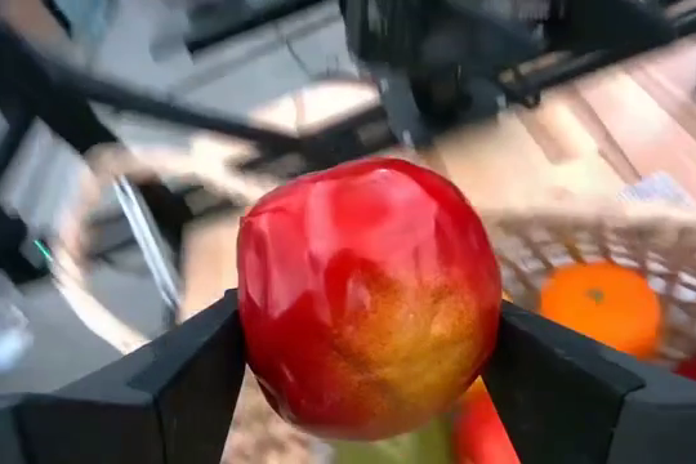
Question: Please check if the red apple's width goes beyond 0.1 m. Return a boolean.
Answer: False

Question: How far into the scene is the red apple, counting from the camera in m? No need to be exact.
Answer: 0.08 m.

